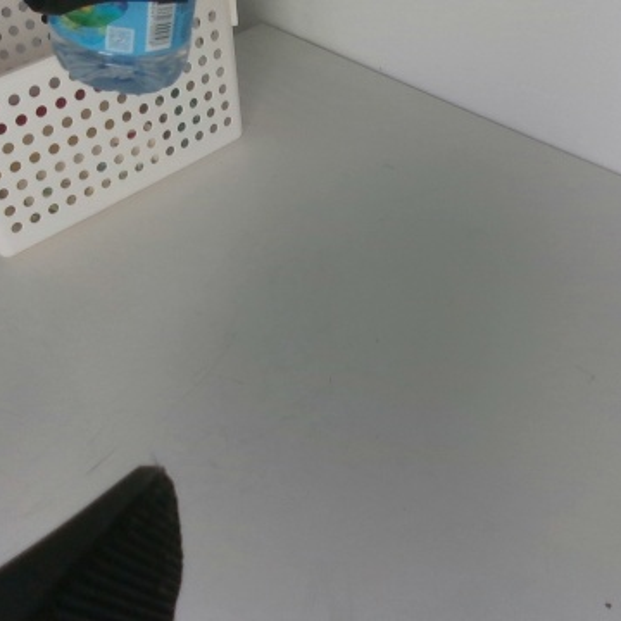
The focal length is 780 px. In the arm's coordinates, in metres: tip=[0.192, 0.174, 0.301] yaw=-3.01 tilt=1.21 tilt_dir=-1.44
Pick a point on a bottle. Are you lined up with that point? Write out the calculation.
Bottle: pixel (121, 43)
Going straight down, the gripper lands: below the image
Offset right in the image ~ -0.115 m
Offset up in the image ~ 0.255 m
Image right, in the arm's axes = (cos(yaw), sin(yaw)) = (cos(-3.01), sin(-3.01)) = (-0.991, -0.131)
Image up, in the arm's axes = (-sin(yaw), cos(yaw)) = (0.131, -0.991)
Move = offset right * image right + offset up * image up = -0.115 * (-0.991, -0.131) + 0.255 * (0.131, -0.991) = (0.147, -0.238) m
Target = tip + move = (0.192, 0.174) + (0.147, -0.238) = (0.339, -0.064) m
Distance to move = sqrt(0.147**2 + (-0.238)**2) = 0.280 m
Lined up (within 0.02 m)? 0.280 >= 0.02, so no
